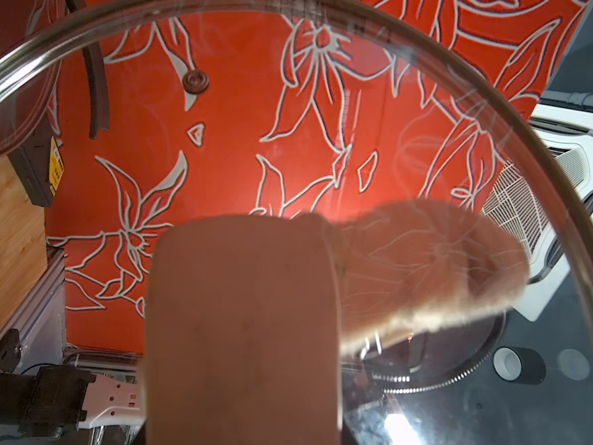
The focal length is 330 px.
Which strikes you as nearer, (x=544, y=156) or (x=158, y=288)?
(x=158, y=288)

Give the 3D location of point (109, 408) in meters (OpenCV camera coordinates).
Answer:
(-0.284, 0.264, 0.458)

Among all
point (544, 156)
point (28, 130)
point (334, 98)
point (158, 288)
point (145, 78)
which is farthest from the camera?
point (334, 98)

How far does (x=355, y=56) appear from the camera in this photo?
63.9 cm

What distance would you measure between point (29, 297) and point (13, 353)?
89mm

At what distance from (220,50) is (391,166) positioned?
402 mm

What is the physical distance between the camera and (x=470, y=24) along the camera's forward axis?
65.8 cm

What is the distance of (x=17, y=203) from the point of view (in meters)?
0.448

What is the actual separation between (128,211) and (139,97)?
8.56 inches

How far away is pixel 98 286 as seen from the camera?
0.705m

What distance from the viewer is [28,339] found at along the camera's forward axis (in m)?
0.528

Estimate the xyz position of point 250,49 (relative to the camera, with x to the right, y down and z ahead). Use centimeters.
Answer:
(-8.5, -28.8, 59.7)

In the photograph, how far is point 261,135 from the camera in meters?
0.657

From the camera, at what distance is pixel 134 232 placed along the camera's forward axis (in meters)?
0.678

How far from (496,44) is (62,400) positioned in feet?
3.024

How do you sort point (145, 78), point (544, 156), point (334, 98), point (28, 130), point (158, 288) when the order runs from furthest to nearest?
point (334, 98) > point (145, 78) > point (28, 130) > point (544, 156) > point (158, 288)

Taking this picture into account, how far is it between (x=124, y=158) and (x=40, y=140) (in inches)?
6.82

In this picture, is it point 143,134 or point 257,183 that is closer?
point 143,134

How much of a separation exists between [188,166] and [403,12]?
0.461m

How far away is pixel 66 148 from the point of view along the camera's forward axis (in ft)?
1.933

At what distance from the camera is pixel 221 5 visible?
140 mm

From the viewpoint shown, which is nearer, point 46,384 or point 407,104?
point 46,384

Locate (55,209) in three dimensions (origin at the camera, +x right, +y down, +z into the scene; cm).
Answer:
(-50.2, -2.6, 62.4)
